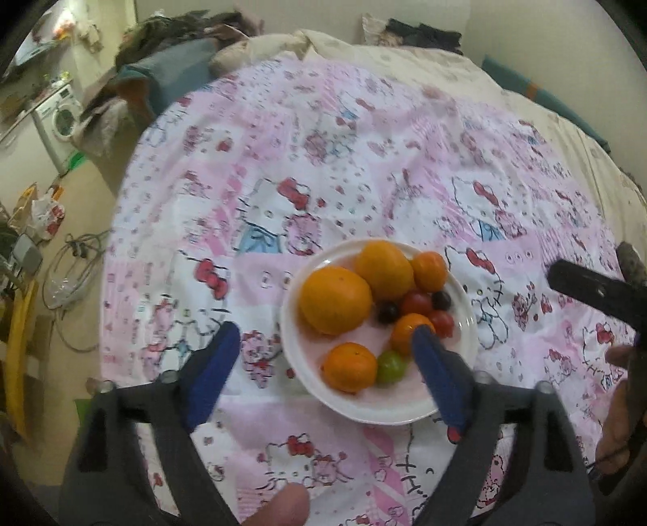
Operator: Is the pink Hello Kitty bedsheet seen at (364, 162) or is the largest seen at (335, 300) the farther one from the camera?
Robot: The pink Hello Kitty bedsheet.
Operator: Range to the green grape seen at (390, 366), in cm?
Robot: Its depth is about 19.8 centimetres.
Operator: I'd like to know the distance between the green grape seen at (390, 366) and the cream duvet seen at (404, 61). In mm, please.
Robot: approx 1229 millimetres
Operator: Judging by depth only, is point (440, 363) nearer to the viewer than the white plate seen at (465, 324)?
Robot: yes
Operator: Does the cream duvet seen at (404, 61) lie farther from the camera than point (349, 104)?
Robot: yes
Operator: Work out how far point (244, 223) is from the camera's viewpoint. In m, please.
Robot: Somewhere near 0.285 metres.
